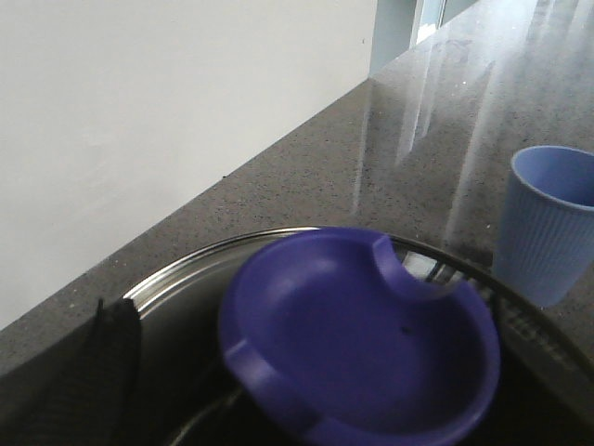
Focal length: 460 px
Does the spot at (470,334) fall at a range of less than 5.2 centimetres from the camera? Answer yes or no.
No.
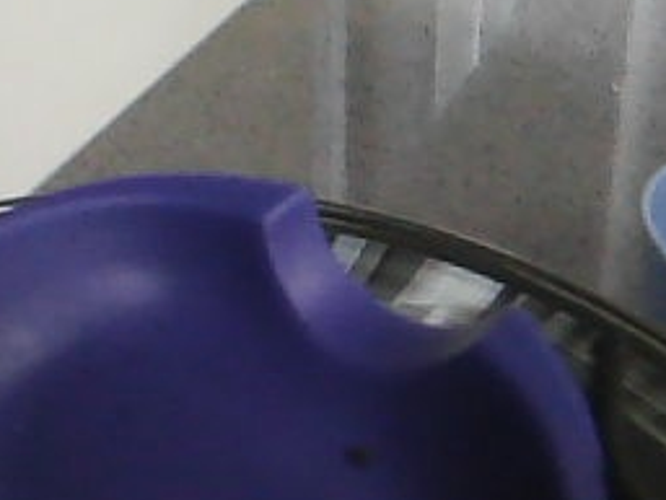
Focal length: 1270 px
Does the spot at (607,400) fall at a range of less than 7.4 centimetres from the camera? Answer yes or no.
No.
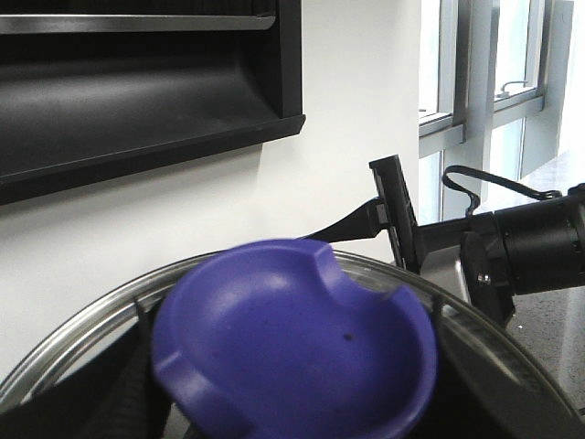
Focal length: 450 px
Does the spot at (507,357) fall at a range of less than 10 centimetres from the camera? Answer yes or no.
Yes.
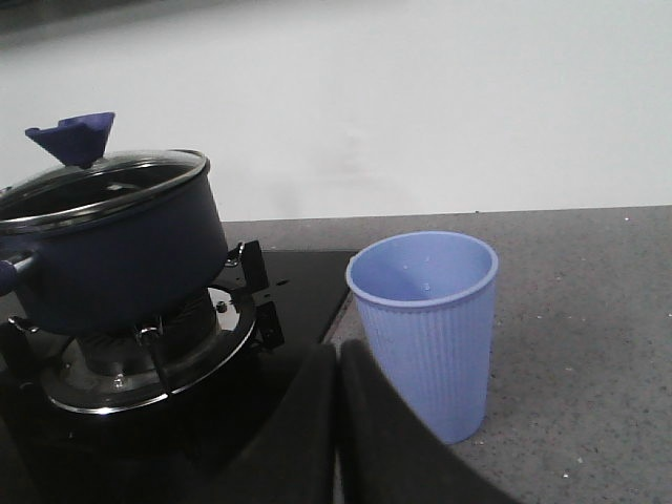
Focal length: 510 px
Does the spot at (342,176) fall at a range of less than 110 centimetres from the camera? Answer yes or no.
Yes.
